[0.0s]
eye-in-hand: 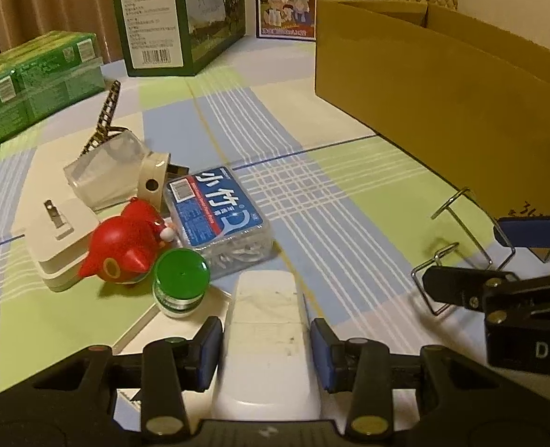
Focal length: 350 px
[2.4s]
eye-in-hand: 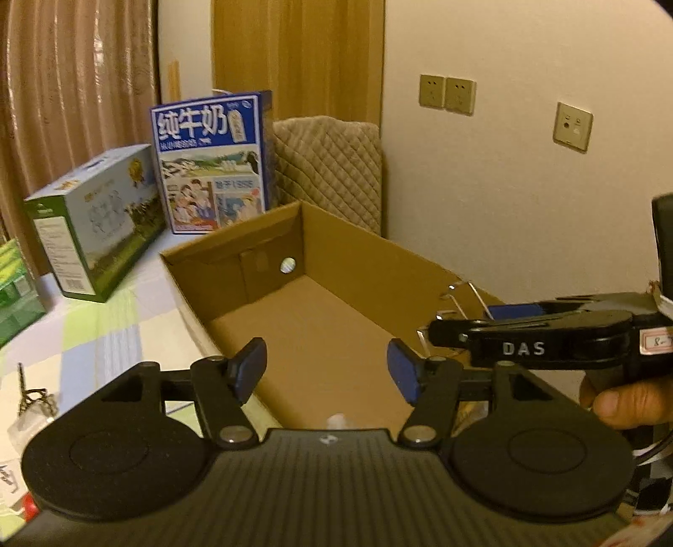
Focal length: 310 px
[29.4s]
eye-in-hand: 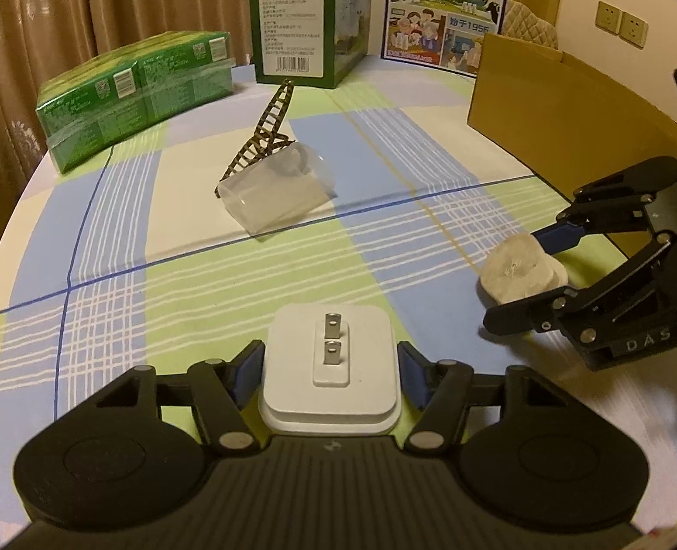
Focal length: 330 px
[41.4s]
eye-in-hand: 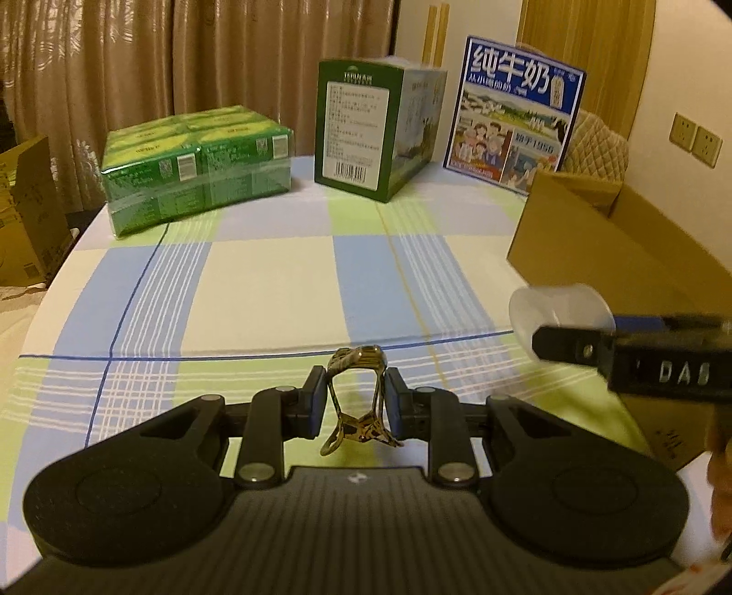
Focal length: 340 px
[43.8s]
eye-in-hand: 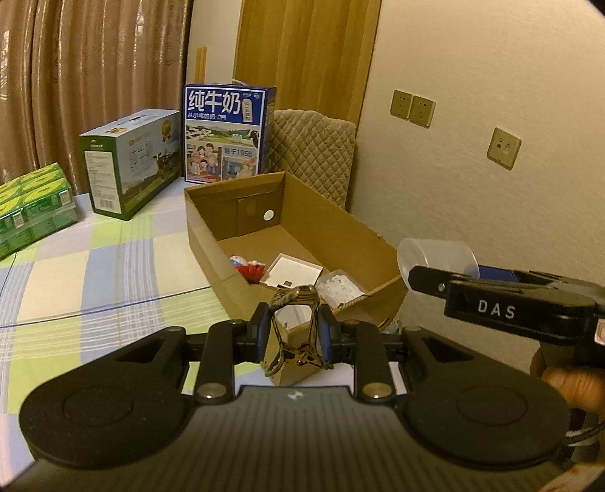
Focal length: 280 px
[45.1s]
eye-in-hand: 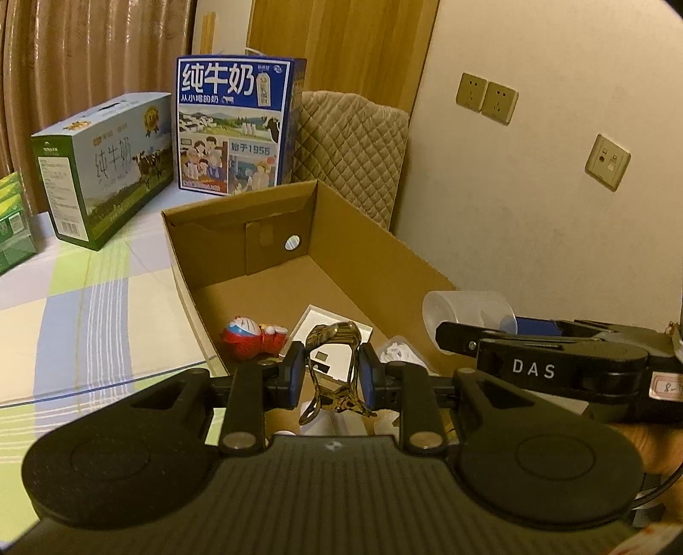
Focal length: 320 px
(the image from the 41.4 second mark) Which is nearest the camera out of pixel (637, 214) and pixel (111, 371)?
pixel (111, 371)

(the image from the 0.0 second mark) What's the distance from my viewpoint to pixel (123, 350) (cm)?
18.4 cm

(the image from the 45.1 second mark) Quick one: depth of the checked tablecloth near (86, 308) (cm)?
33.8 cm

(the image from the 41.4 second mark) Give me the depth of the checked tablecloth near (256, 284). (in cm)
33.4 cm

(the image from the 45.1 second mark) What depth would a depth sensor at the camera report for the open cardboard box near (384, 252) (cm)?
35.6 cm

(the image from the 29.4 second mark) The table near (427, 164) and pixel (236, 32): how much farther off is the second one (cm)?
70.2 cm

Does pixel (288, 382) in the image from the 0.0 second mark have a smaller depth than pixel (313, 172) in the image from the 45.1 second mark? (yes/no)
yes

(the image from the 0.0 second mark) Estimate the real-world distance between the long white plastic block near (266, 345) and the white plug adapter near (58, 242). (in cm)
17.5 cm

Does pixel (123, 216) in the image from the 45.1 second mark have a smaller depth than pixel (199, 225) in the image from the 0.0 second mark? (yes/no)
no

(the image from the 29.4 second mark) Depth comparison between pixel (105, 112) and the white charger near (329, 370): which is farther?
pixel (105, 112)

